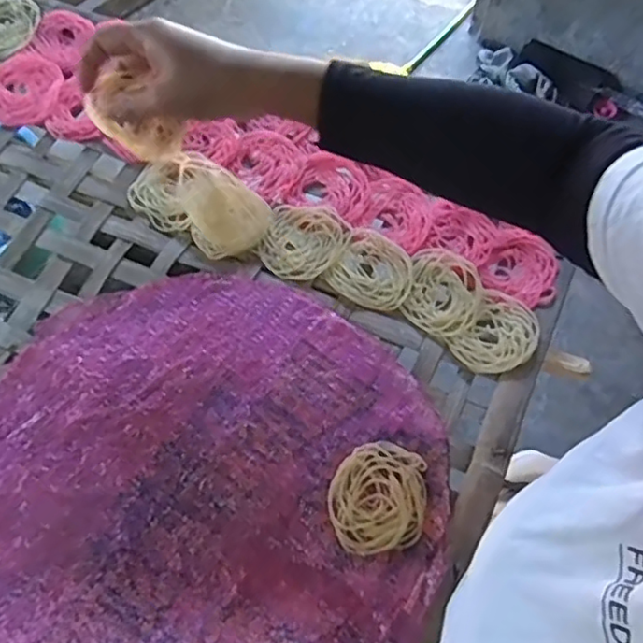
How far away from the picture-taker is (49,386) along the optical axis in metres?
0.469

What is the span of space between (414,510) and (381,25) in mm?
1613

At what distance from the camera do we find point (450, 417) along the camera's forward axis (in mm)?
451

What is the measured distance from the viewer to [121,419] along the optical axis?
0.457 m

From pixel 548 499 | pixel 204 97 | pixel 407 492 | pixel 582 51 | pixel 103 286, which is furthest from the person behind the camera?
pixel 582 51

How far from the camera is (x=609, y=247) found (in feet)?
0.982

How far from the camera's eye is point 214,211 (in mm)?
493

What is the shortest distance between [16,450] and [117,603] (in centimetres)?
13.4

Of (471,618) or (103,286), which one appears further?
(103,286)

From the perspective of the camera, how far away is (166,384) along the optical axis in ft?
1.529

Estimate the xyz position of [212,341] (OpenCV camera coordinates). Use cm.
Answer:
(-8.4, 1.5, 47.6)

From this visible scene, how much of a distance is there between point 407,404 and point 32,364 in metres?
0.289

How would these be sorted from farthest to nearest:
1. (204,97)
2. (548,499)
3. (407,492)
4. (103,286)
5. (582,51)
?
(582,51), (103,286), (407,492), (204,97), (548,499)

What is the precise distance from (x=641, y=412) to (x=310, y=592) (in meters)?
0.248

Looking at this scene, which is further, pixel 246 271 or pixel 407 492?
pixel 246 271

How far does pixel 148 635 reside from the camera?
0.393 m

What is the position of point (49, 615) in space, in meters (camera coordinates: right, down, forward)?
(-0.174, 0.187, 0.407)

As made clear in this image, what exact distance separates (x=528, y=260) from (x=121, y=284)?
338 millimetres

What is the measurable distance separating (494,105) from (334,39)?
1.481 metres

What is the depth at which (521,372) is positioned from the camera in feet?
1.501

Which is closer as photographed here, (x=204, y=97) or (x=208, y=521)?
(x=204, y=97)

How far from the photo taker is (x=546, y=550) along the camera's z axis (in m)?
0.280

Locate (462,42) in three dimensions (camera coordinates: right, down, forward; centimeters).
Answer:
(40.3, -80.0, 165.3)
